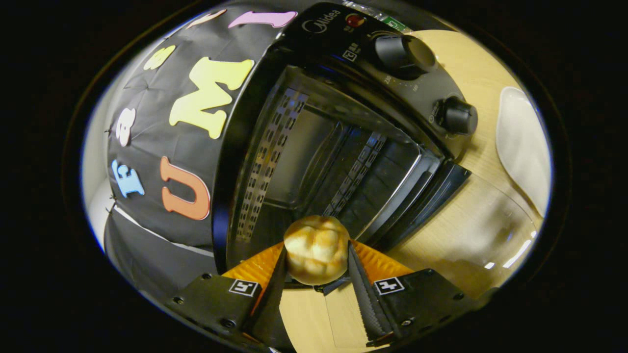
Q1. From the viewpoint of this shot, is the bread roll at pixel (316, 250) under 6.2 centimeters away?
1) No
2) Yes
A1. 1) No

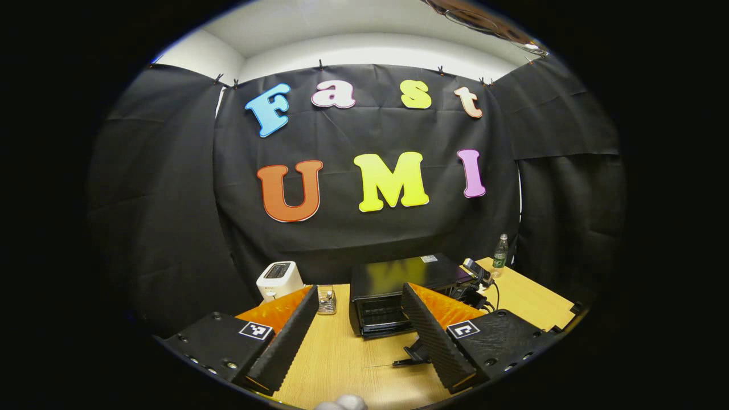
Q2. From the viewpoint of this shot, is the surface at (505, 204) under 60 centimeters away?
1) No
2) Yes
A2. 1) No

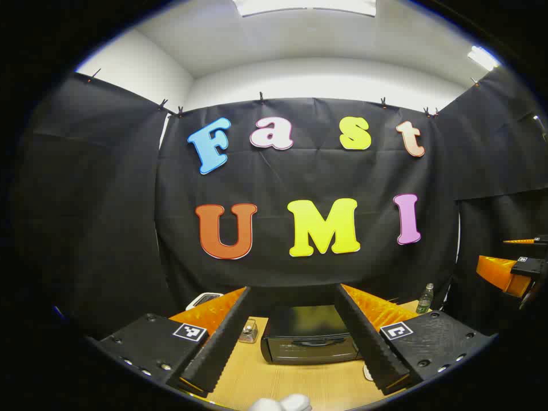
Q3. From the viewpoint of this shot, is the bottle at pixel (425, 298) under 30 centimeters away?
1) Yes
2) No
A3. 2) No

